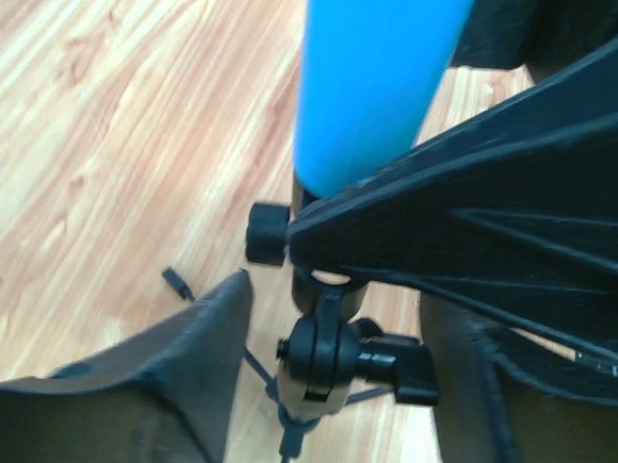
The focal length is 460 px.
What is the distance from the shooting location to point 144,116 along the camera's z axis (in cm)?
36.8

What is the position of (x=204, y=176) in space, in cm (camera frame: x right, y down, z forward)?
(-7.7, -4.1, 34.8)

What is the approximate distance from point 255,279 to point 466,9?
0.252m

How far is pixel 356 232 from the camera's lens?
0.092 metres

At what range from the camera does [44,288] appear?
30.5 centimetres

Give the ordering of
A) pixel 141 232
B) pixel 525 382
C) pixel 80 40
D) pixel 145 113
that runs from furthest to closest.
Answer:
pixel 80 40, pixel 145 113, pixel 141 232, pixel 525 382

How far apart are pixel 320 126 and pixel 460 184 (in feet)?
0.122

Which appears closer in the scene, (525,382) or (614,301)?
(525,382)

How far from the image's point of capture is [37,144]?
35.2 cm

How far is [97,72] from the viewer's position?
0.385 m

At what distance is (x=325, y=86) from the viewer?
9.5 centimetres

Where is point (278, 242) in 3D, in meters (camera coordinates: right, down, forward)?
(-0.008, 0.003, 0.126)

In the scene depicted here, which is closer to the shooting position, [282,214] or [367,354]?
[367,354]

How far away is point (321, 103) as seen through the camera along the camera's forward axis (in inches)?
3.89

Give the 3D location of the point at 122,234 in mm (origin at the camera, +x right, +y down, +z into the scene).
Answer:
(-128, 2, 324)

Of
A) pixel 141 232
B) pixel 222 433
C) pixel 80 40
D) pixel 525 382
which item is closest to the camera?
pixel 525 382

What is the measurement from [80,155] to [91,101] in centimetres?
5.2

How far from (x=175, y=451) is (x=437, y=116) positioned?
36.0 centimetres

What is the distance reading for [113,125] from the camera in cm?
36.3

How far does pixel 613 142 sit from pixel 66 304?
12.35 inches

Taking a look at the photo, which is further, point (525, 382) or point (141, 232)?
point (141, 232)

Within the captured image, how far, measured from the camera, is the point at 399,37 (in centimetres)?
8.2
